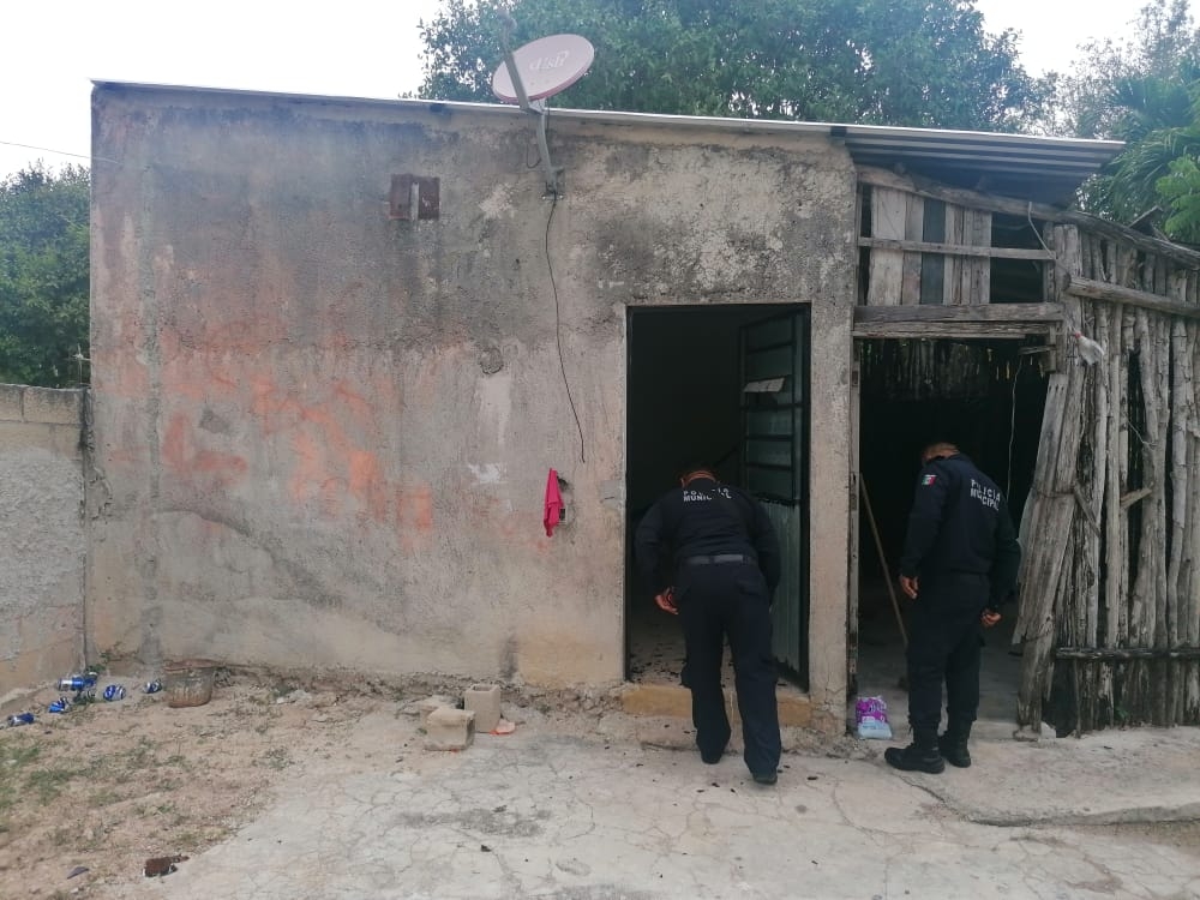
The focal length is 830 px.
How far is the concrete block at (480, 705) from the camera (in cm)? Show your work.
Edges: (483, 683), (482, 732)
Actual size ≈ 28.8 cm
Size in pixels = √((483 − 482)² + (732 − 683)²) = 49 px
Depth = focal length × actual size / size in pixels = 830 × 28.8 / 49 = 487.8 cm
